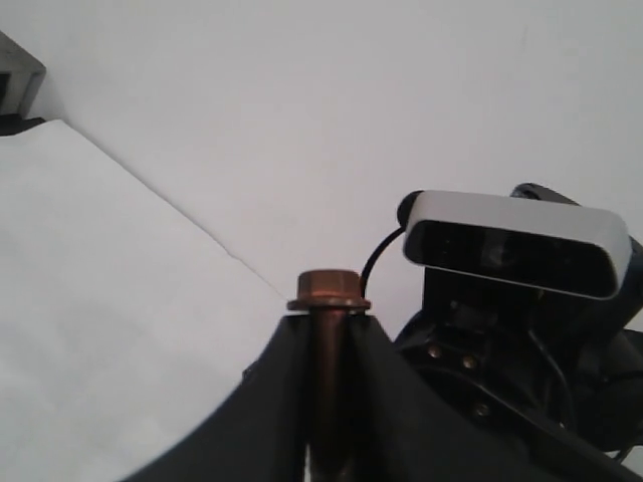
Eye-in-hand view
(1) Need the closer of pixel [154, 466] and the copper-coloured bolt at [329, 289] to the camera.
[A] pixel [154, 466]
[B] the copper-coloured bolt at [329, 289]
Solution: [A] pixel [154, 466]
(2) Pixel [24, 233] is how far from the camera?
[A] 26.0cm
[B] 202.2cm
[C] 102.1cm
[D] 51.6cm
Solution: [D] 51.6cm
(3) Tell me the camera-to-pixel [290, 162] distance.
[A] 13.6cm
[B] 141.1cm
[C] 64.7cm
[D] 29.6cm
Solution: [C] 64.7cm
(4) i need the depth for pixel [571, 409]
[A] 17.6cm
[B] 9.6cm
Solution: [A] 17.6cm
